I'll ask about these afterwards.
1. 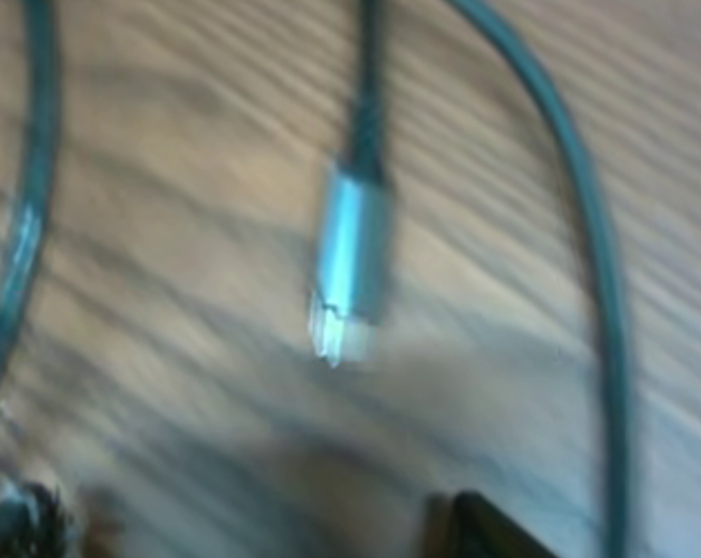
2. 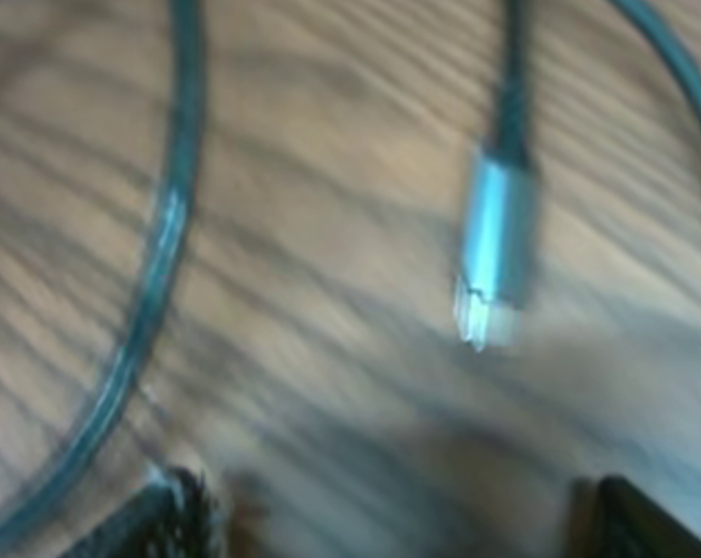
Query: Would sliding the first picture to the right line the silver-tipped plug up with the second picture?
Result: yes
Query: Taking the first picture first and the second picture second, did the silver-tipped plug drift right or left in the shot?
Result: right
